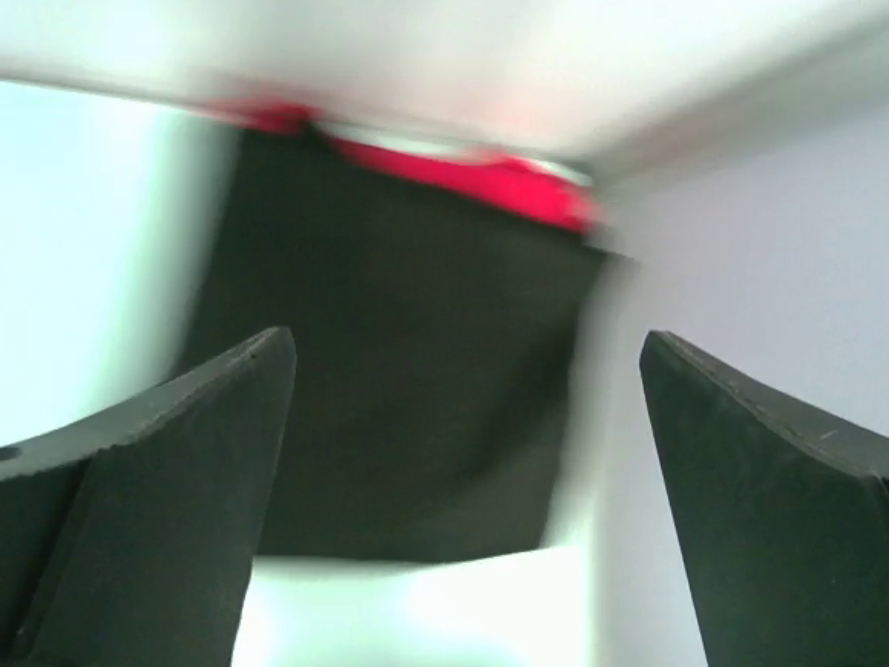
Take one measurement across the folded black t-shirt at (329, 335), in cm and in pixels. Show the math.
Real span ≈ 26.1 cm
Endpoints: (189, 317), (572, 367)
Span in the image = √((572 - 189)² + (367 - 317)²) = 386 px
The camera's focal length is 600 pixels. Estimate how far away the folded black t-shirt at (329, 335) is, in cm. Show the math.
Distance = focal length · real span / span in the image = 600 · 26.1 / 386 = 40.6 cm
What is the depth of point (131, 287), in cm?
33.1
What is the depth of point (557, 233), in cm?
43.9
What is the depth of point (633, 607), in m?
0.388
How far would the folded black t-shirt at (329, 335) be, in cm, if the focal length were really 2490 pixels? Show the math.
Distance = focal length · real span / span in the image = 2490 · 26.1 / 386 = 168.4 cm
